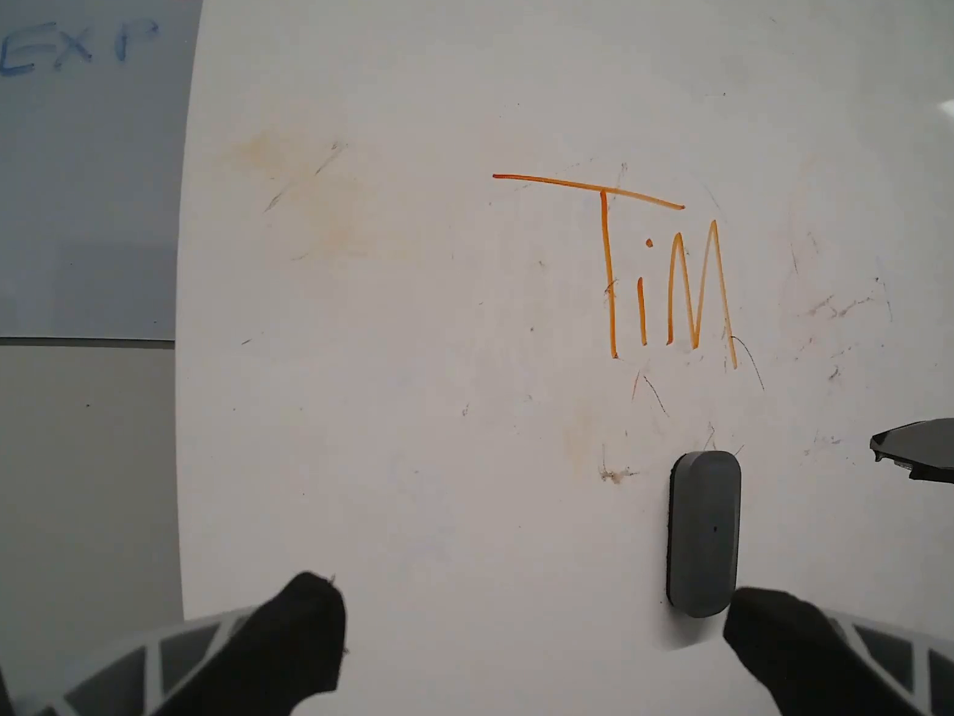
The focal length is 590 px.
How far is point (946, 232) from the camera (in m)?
0.649
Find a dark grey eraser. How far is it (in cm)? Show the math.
Position in the image: (703, 493)
Edge pixels: (699, 616), (706, 451)
Span in pixels = √((706 − 699)² + (616 − 451)²) = 165 px
Physical span ≈ 12.4 cm
Distance = focal length × physical span ÷ span in pixels = 590 × 12.4 ÷ 165 = 44.3 cm
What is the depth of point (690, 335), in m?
0.447
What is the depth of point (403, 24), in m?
0.320
